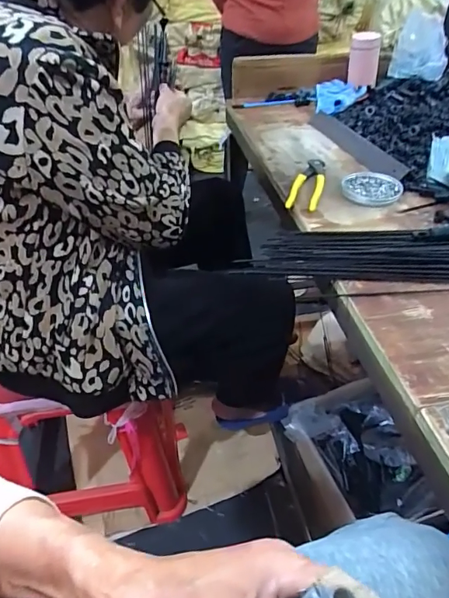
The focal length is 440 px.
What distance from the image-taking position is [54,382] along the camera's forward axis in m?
0.69

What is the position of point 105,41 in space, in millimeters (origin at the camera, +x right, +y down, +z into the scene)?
(-152, -328, 565)

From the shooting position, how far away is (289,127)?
2.929ft

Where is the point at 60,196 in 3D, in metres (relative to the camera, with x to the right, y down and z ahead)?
(-0.213, -0.133, 0.575)

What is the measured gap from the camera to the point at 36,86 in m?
0.49

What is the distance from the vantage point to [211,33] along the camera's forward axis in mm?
1848

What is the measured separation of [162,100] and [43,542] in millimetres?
754

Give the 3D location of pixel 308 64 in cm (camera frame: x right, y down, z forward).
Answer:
(19.1, -53.1, 100.5)

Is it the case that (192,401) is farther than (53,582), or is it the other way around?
(192,401)

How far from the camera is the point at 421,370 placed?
1.364ft

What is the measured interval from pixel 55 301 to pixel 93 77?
0.31 metres

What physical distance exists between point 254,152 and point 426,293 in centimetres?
41.5

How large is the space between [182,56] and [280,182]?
1.56 meters

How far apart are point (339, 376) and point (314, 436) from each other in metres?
0.40

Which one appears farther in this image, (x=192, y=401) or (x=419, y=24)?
(x=192, y=401)

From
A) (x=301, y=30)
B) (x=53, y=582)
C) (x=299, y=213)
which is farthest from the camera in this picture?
(x=301, y=30)

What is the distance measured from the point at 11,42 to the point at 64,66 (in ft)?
0.19

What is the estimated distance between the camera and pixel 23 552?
24.9cm

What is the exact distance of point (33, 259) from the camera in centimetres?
61.6

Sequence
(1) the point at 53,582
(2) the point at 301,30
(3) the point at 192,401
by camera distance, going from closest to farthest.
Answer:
(1) the point at 53,582 → (3) the point at 192,401 → (2) the point at 301,30

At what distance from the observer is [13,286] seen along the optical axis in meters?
0.62

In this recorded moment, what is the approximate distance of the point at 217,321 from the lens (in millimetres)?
671

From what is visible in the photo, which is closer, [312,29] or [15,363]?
[15,363]
